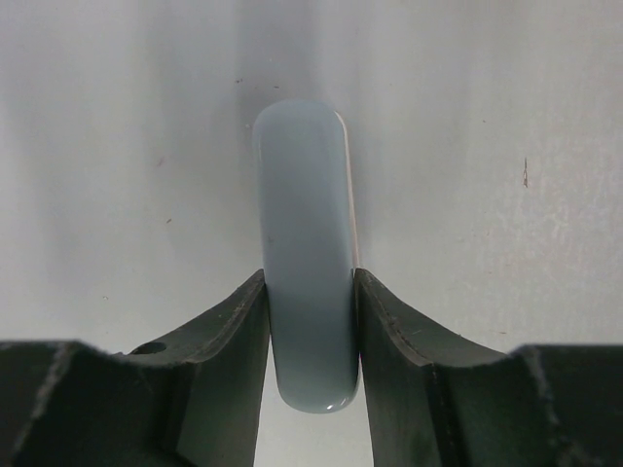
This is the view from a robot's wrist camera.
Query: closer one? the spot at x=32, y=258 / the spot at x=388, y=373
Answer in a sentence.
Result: Between the spot at x=32, y=258 and the spot at x=388, y=373, the one more in the foreground is the spot at x=388, y=373.
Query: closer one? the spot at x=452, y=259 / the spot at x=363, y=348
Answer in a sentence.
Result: Between the spot at x=452, y=259 and the spot at x=363, y=348, the one more in the foreground is the spot at x=363, y=348.
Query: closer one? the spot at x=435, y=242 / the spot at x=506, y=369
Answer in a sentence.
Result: Between the spot at x=435, y=242 and the spot at x=506, y=369, the one more in the foreground is the spot at x=506, y=369.
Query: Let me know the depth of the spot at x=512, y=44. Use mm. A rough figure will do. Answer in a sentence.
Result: Judging by eye, the spot at x=512, y=44 is 132 millimeters from the camera.
